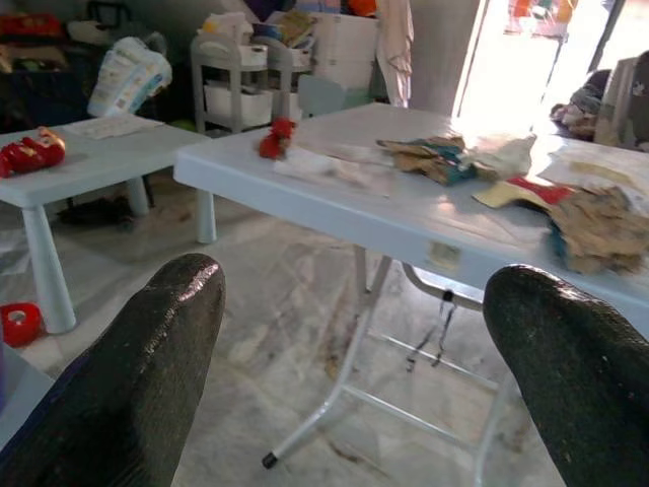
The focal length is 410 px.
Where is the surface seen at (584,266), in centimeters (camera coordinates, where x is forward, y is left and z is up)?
(36.2, -22.8, -2.2)

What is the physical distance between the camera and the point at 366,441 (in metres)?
0.998

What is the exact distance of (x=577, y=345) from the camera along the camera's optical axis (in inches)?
2.78

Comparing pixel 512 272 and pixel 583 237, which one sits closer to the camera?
pixel 512 272

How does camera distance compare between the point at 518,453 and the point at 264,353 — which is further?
the point at 264,353

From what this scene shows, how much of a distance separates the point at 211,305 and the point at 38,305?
1514mm

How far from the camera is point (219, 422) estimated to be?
3.292 ft

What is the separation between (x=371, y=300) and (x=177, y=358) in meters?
0.888

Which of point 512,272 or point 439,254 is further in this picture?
point 439,254

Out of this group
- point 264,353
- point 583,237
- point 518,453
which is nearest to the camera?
point 583,237

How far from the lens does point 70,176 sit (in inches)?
44.57

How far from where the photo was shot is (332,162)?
536 millimetres

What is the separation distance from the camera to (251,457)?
3.071 ft

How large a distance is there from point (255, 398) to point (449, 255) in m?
0.838

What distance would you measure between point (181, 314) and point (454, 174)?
0.522 meters

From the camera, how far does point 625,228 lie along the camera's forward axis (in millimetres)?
381

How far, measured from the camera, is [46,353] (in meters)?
1.138

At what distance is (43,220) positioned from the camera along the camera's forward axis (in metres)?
1.078

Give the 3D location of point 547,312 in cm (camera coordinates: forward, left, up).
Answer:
(7.9, -4.3, -1.4)

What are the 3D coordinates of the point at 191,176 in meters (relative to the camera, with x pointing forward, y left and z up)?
(0.540, 0.177, 0.086)

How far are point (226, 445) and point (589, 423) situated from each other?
1.027m

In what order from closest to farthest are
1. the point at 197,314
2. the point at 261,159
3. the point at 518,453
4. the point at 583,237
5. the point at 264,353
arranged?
the point at 197,314
the point at 583,237
the point at 261,159
the point at 518,453
the point at 264,353

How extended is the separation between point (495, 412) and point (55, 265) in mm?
1164
